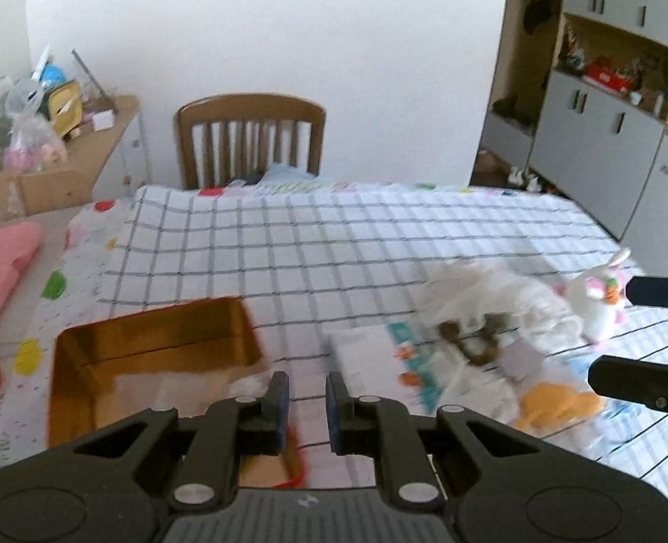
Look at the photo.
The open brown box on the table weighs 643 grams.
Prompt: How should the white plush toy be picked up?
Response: Gently, around its body

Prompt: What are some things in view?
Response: Chair, open box, checked cloth, plush toy, cabinets

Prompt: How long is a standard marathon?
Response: A standard marathon is about 42.2 kilometres long.

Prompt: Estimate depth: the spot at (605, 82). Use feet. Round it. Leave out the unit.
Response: 6

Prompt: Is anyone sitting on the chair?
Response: No

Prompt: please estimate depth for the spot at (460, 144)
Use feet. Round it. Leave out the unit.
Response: 5

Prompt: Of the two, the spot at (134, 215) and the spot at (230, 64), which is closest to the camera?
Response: spot at (134, 215)

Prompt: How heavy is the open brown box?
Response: 643 grams

